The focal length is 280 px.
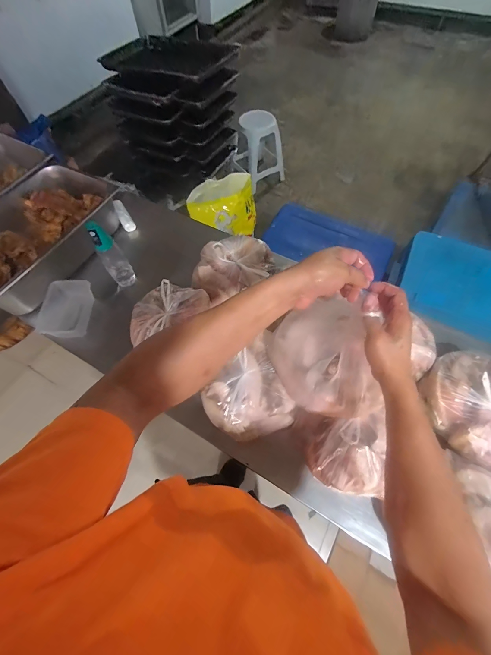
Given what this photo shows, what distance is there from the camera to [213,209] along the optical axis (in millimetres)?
1347

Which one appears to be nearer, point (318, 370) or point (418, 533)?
point (418, 533)

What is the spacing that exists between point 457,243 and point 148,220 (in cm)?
139.4

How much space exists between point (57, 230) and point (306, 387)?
3.046ft

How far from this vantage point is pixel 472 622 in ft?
0.818

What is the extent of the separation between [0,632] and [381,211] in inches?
108.71

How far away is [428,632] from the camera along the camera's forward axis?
26.5 centimetres

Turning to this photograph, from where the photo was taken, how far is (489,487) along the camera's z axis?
1.753ft

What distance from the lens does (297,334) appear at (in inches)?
22.04

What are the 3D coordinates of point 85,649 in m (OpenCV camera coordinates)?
(-0.086, 0.173, 0.151)

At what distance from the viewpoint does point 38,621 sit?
0.150 meters

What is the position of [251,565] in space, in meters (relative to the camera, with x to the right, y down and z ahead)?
(0.006, 0.235, 0.279)

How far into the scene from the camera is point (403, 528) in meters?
0.308

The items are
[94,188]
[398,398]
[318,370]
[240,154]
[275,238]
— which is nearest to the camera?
[398,398]

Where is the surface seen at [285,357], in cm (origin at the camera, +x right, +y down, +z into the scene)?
(8.1, 6.1, 57.0)

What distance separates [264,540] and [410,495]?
17.9 cm

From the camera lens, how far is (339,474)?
0.564 metres

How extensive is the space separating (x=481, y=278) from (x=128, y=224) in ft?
4.718

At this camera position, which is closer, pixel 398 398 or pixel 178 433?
pixel 398 398

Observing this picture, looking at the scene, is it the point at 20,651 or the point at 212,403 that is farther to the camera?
the point at 212,403

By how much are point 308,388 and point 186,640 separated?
1.239 feet

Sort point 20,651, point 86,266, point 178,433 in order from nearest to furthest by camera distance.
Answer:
point 20,651 → point 86,266 → point 178,433

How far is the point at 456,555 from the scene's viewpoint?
27.0 cm
